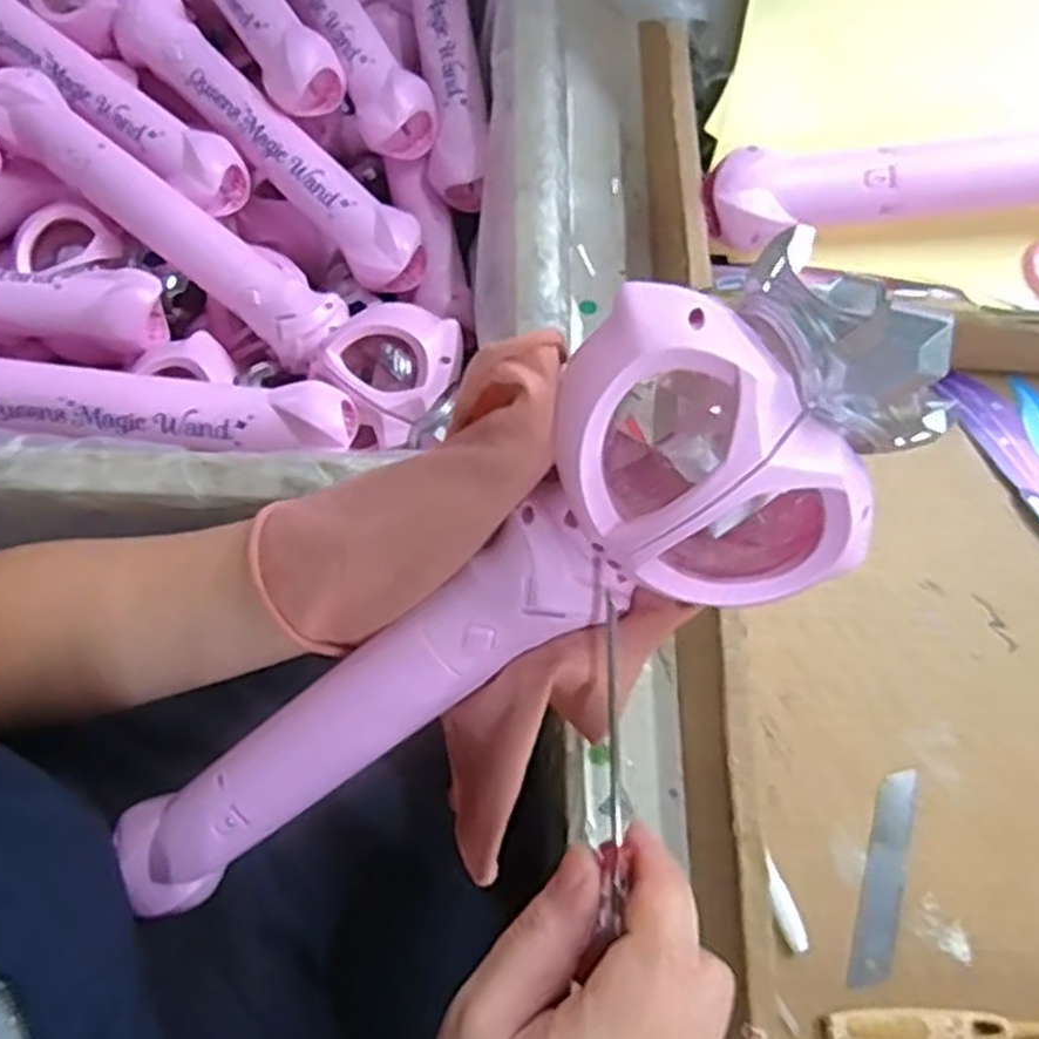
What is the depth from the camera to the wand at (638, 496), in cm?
30.9
